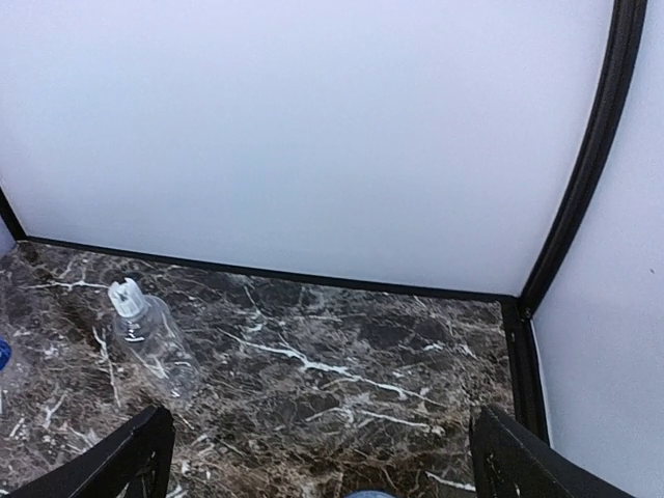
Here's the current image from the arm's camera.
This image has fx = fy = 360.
Q1. Would someone who claims the bottle seen at (146, 329) lies right of the image centre be mistaken?
A. no
B. yes
A1. B

Q2. With 12 o'clock as straight ahead, which is closer to the direction of the white cap seen at (128, 298) for a viewer in front of the camera looking back at it: 3 o'clock or 9 o'clock?
A. 3 o'clock
B. 9 o'clock
A2. A

Q3. If you covered the left half of this photo with your hand, would most of the bottle seen at (146, 329) still be visible?
A. no
B. yes
A3. A

